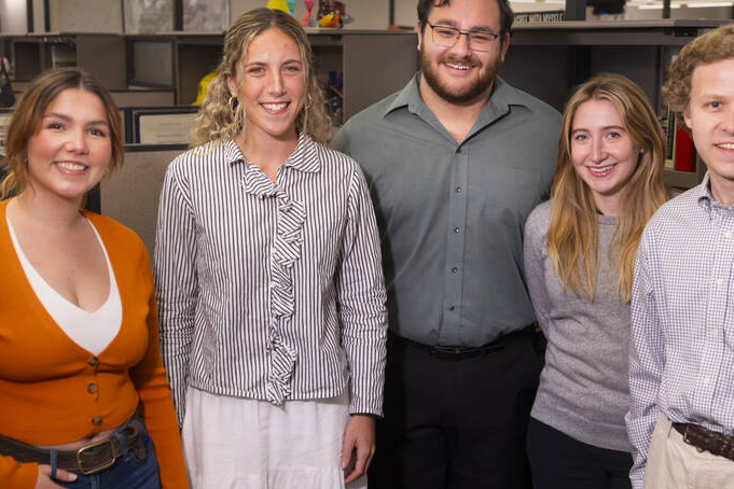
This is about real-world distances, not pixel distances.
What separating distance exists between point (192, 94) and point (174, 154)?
14.2ft

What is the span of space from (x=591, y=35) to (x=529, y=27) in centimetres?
21

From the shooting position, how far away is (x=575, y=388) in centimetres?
190

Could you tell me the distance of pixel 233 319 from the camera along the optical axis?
6.16 ft

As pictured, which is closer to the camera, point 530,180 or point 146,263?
point 146,263

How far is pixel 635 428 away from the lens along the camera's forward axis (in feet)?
5.59

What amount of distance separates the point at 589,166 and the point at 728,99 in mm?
402

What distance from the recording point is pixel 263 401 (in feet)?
6.23

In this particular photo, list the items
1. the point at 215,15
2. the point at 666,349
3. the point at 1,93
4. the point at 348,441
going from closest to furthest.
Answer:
the point at 666,349 → the point at 348,441 → the point at 1,93 → the point at 215,15

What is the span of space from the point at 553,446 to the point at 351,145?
775mm

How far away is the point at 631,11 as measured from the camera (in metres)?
18.4

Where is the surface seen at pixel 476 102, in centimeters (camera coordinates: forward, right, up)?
(219, 24, 30)

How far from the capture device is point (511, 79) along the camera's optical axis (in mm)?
3555

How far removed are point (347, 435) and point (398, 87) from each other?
234cm

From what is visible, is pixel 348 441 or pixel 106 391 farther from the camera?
pixel 348 441

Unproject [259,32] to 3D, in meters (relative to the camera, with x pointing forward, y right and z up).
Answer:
(1.89, -0.19, 0.38)

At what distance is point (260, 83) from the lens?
188 cm

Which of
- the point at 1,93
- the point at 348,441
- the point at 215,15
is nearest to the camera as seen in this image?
the point at 348,441

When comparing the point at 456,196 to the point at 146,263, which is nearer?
the point at 146,263

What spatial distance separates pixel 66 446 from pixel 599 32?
84.2 inches

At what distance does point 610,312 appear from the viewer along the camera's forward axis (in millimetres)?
1872

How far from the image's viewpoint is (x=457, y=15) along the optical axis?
6.92ft

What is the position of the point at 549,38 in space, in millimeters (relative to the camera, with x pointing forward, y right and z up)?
(3304, 589, 668)
